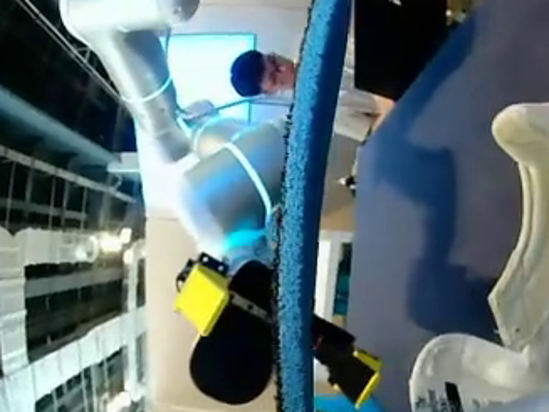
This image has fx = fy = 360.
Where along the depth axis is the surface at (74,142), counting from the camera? 5.11 m.
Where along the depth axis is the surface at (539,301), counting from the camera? 0.16 m.
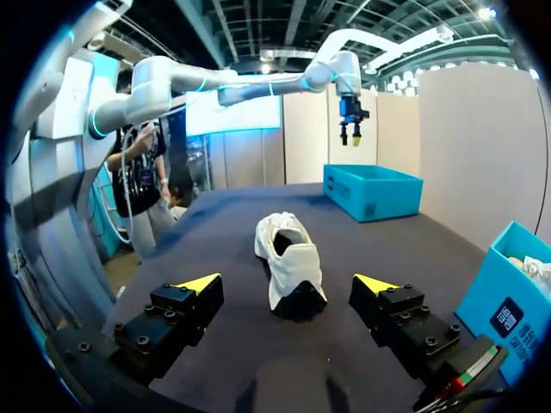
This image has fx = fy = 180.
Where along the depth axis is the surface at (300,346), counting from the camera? 0.20 m.
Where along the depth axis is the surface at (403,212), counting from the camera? 0.57 m.
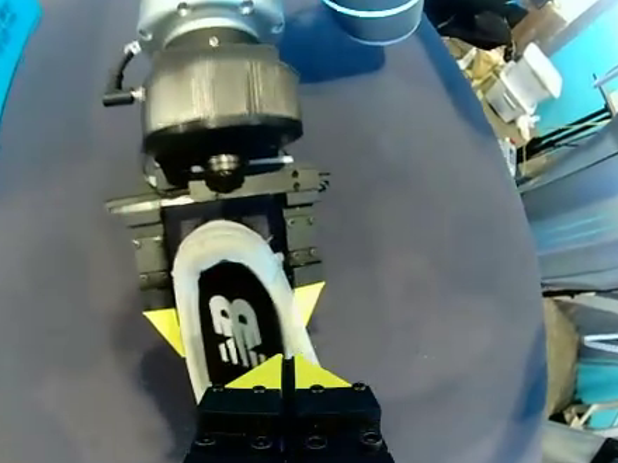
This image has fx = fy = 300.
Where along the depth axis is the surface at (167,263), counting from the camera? 0.16 m.
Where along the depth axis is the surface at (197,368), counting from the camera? 0.14 m.
